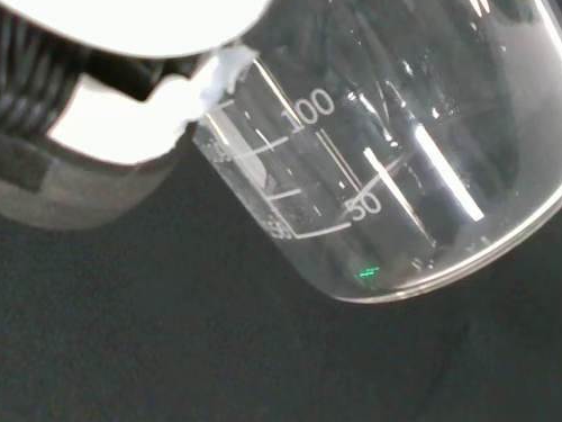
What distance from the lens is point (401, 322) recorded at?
32.4 centimetres

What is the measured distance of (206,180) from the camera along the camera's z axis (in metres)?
0.274

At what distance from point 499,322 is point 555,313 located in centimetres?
4.0

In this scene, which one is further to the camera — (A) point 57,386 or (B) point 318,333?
(B) point 318,333

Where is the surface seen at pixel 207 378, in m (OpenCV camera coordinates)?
(-0.030, 0.069, 0.280)

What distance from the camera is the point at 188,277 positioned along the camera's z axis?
273 millimetres

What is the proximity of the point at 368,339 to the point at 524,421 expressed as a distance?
4.53 inches

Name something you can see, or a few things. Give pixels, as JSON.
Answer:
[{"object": "held beaker", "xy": [404, 146]}]

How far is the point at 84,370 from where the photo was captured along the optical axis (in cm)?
25.7

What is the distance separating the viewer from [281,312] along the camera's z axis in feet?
0.964

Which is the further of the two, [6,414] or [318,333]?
[318,333]

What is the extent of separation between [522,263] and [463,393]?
0.073 meters

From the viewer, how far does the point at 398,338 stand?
32.4 centimetres

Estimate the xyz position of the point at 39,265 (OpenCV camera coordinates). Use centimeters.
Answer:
(-8.6, 1.9, 24.7)

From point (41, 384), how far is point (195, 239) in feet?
0.254

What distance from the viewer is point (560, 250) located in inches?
14.53

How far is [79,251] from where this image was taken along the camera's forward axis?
0.253 meters
